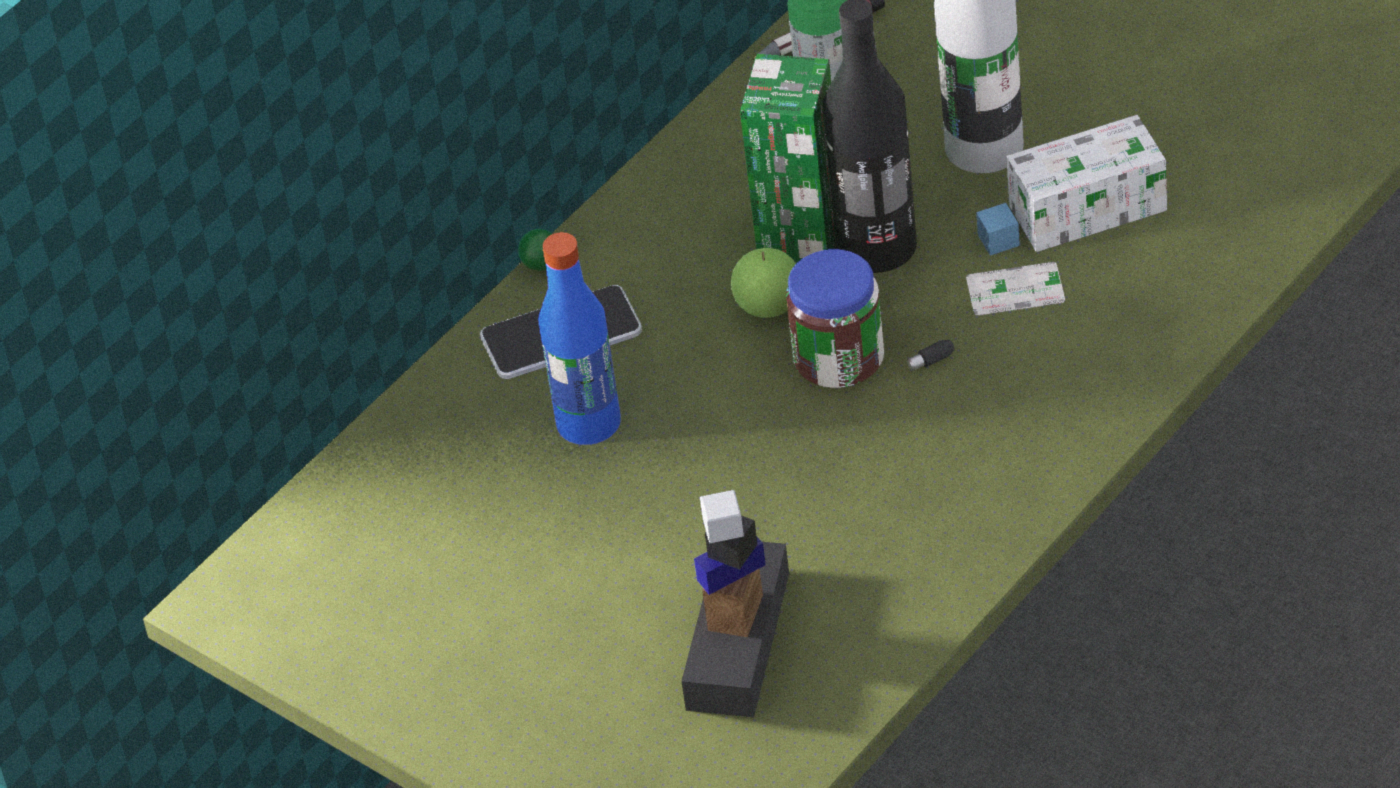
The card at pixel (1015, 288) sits 4.28 m from the camera.
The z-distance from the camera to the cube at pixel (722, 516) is 3.88 m.
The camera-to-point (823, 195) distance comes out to 4.27 m.
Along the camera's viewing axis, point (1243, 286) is 4.26 m out.
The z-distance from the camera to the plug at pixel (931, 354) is 4.22 m.
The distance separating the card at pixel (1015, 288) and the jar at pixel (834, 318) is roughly 0.22 m.
